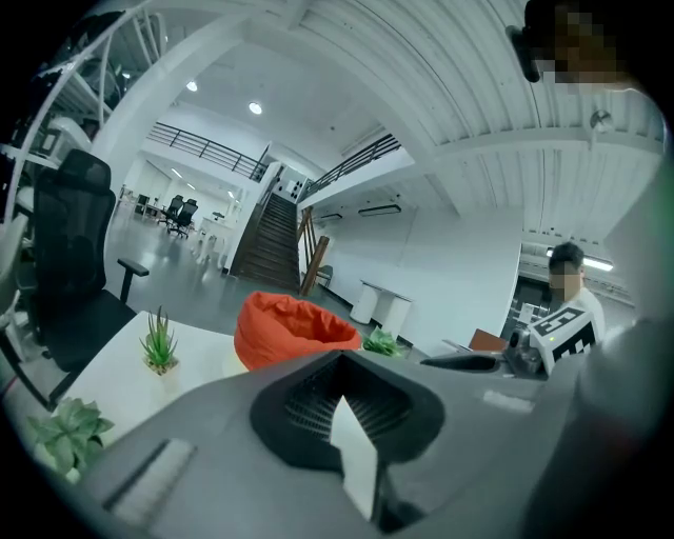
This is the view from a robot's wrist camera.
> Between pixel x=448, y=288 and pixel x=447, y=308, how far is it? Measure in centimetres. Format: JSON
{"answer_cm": 29.5}
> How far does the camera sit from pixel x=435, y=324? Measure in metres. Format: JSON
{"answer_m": 2.061}
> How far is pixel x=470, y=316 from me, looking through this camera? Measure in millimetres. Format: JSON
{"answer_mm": 1729}
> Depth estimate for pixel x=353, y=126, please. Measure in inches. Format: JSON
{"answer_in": 138.5}
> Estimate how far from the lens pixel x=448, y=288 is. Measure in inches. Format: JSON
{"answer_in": 81.4}
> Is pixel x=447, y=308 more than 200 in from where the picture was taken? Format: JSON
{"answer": false}
